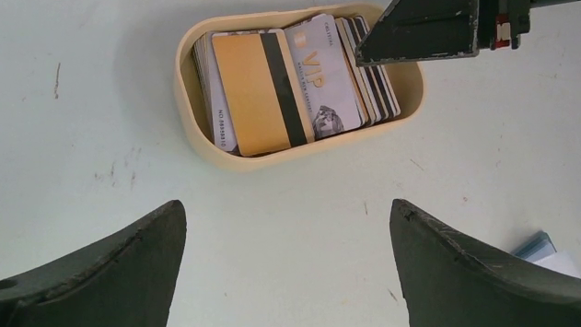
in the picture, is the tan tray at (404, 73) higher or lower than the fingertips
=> Higher.
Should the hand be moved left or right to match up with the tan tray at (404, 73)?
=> Right.
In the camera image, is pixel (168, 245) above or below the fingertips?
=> Below.
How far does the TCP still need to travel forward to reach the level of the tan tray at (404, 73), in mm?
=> Approximately 184 mm.
